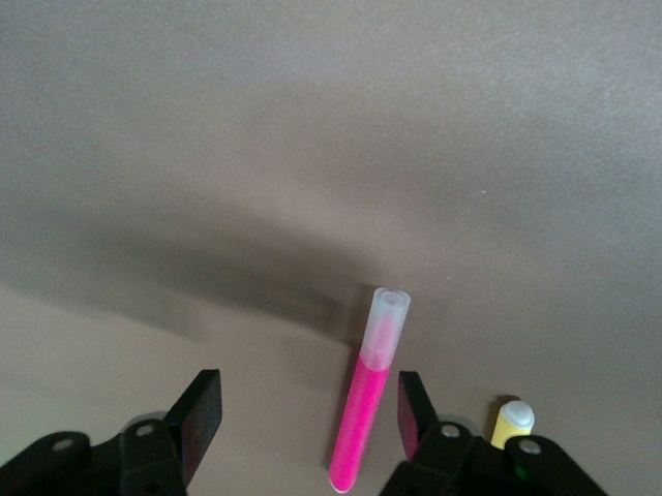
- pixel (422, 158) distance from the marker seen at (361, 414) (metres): 0.122
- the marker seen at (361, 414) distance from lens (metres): 0.189
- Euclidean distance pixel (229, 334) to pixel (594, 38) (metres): 0.176
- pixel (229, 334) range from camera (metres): 0.185
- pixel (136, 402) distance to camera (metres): 0.211
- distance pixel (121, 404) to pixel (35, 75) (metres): 0.161
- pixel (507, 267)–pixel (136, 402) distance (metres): 0.196
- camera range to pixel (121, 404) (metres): 0.212
